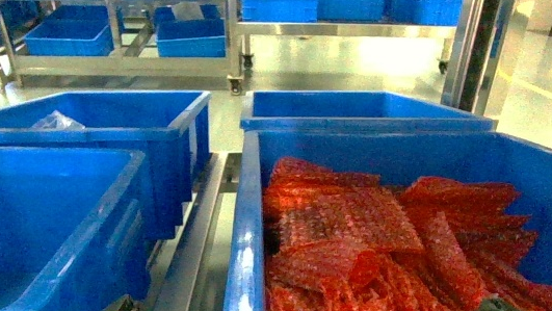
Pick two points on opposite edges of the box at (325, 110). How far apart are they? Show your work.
Actual span ~ 35.9 cm
Edge pixels: (243, 110), (465, 112)
Apparent span = sqrt((465 - 243)**2 + (112 - 110)**2) = 222 px
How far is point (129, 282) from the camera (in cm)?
39.5
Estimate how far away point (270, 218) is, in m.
0.491
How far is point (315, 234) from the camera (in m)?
0.427
